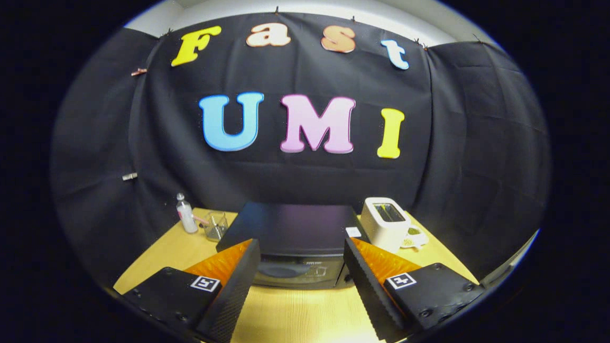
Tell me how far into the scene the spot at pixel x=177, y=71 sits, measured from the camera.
0.619 m
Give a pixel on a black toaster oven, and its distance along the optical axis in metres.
x=294, y=238, 0.320 m
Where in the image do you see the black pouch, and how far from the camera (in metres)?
I can't answer that: there isn't a black pouch in the photo.
